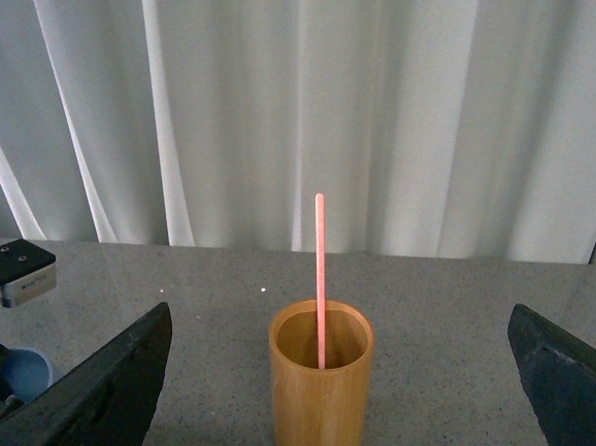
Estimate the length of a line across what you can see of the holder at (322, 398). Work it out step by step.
Physical span ≈ 7.3 cm
Edges: (272, 382), (368, 382)
Span in pixels = 368 - 272 = 96 px
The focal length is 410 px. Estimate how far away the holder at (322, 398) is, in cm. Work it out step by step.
Depth = focal length × physical span / span in pixels = 410 × 7.3 / 96 = 31.2 cm
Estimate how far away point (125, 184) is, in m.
0.62
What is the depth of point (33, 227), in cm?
68.5
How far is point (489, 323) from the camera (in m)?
0.51
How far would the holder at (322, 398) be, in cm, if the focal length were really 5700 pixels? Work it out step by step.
Depth = focal length × physical span / span in pixels = 5700 × 7.3 / 96 = 433.4 cm
